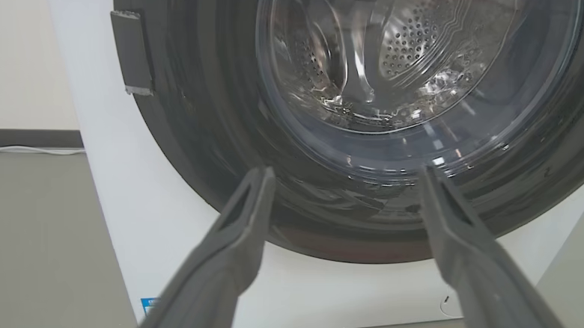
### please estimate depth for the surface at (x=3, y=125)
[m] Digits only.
0.893

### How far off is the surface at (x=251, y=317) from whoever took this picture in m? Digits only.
0.521

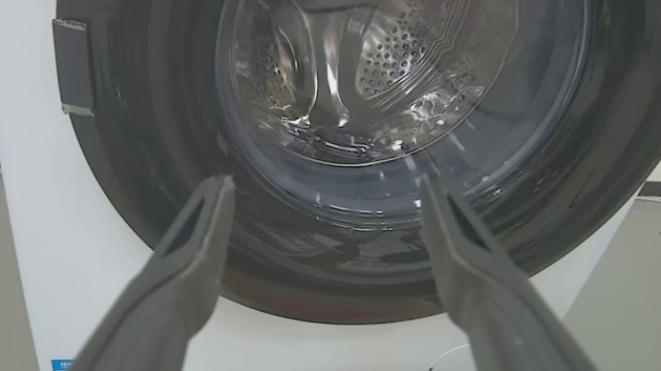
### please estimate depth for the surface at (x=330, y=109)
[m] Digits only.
0.395

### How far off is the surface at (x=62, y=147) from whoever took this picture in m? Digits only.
0.347

